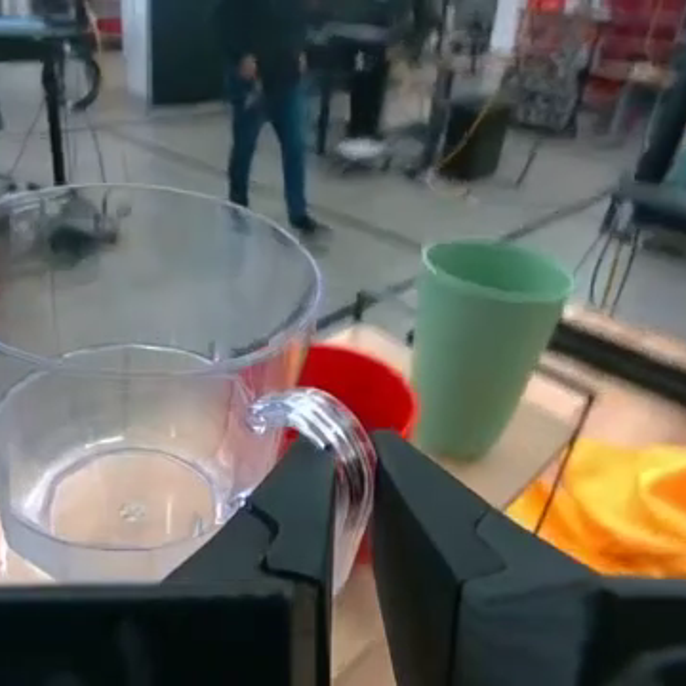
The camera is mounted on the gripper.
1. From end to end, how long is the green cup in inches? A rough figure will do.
Around 5 in, longest side.
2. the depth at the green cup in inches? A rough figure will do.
Roughly 15 in.
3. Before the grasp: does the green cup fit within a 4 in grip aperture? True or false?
True.
